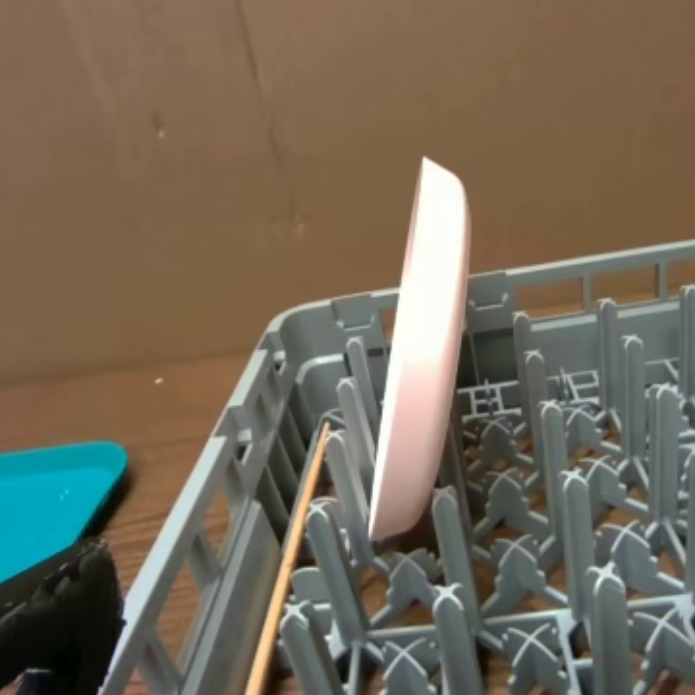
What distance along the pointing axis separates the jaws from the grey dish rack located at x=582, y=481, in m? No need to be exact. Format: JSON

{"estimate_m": 0.13}

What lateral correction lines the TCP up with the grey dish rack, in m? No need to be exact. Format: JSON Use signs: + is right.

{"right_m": 0.06}

